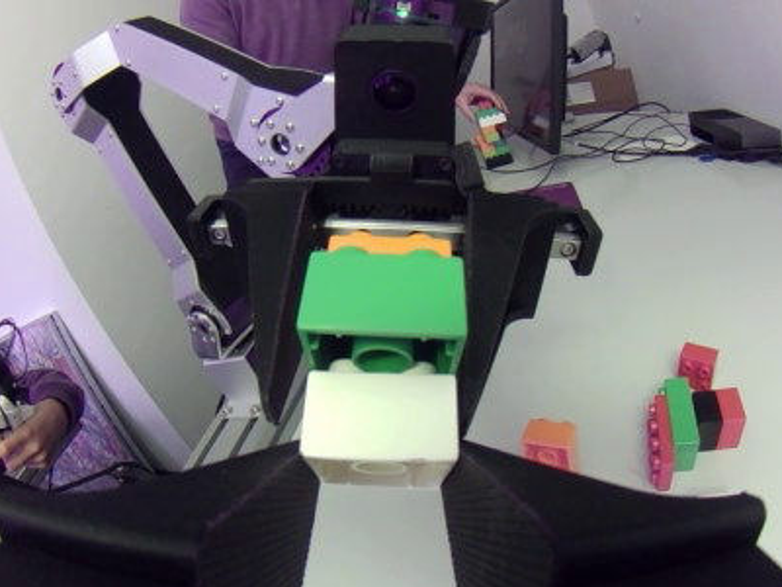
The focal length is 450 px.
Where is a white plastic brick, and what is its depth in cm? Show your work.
Location: (378, 423)
Edge pixels: (302, 427), (458, 431)
Size in pixels = sqrt((458 - 302)**2 + (431 - 427)**2) = 156 px
Physical size ~ 3.4 cm
Distance from the camera = focal length * physical size / size in pixels = 450 * 3.4 / 156 = 9.8 cm
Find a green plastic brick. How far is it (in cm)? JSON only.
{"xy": [378, 312], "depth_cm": 9.5}
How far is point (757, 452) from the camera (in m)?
0.23
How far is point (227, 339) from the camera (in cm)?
39.9
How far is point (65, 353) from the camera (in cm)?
119.7
